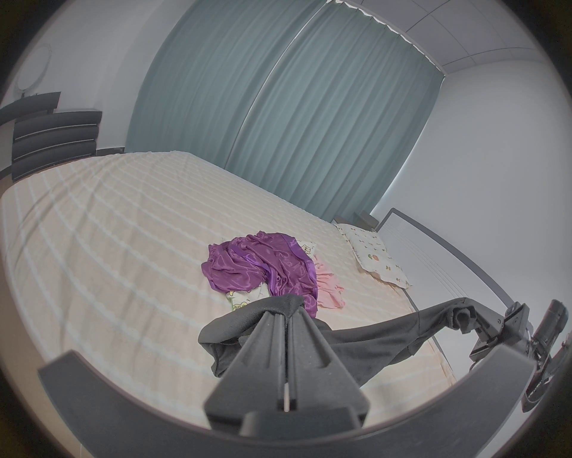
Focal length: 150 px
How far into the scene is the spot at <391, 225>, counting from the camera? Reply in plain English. The camera is 49.3in from the spot at <391, 225>.
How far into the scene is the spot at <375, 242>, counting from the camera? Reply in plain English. The camera is 47.2in from the spot at <375, 242>.
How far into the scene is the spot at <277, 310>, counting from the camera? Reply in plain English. The camera is 3.1in from the spot at <277, 310>.
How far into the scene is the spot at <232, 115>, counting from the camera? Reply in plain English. The camera is 51.0in from the spot at <232, 115>.
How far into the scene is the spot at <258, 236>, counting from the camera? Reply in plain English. The camera is 21.5in from the spot at <258, 236>.
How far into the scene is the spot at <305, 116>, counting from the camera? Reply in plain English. The camera is 50.5in from the spot at <305, 116>.
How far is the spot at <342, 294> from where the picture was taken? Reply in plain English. Roughly 22.1in.
